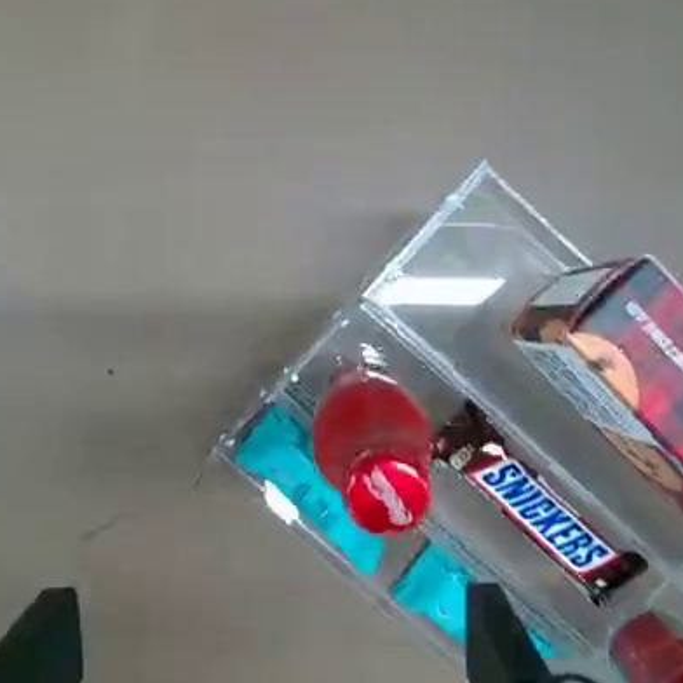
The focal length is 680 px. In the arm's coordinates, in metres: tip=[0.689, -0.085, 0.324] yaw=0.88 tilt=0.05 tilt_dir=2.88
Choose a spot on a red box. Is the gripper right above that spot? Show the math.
Red box: pixel (680, 394)
Spot straight below the gripper: (315, 404)
Offset right in the image ~ 0.136 m
Offset up in the image ~ 0.033 m
Image right, in the arm's axes = (cos(yaw), sin(yaw)) = (cos(0.88), sin(0.88)) = (0.637, 0.771)
Image up, in the arm's axes = (-sin(yaw), cos(yaw)) = (-0.771, 0.637)
Move = offset right * image right + offset up * image up = 0.136 * (0.637, 0.771) + 0.033 * (-0.771, 0.637) = (0.061, 0.126) m
Target = tip + move = (0.689, -0.085) + (0.061, 0.126) = (0.750, 0.041) m
Length of the move = sqrt(0.061**2 + 0.126**2) = 0.140 m
Lined up (within 0.02 m)? 0.140 >= 0.02, so no
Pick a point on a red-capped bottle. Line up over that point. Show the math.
Red-capped bottle: pixel (370, 448)
Spot straight below the gripper: (315, 404)
Offset right in the image ~ 0.025 m
Offset up in the image ~ 0.018 m (measured parallel to the ground, though from here the point appears below the landing spot)
Image right, in the arm's axes = (cos(yaw), sin(yaw)) = (cos(0.88), sin(0.88)) = (0.637, 0.771)
Image up, in the arm's axes = (-sin(yaw), cos(yaw)) = (-0.771, 0.637)
Move = offset right * image right + offset up * image up = 0.025 * (0.637, 0.771) + 0.018 * (-0.771, 0.637) = (0.002, 0.031) m
Target = tip + move = (0.689, -0.085) + (0.002, 0.031) = (0.691, -0.054) m
Length of the move = sqrt(0.002**2 + 0.031**2) = 0.031 m
Lined up before moving (within 0.02 m)? 0.031 >= 0.02, so no
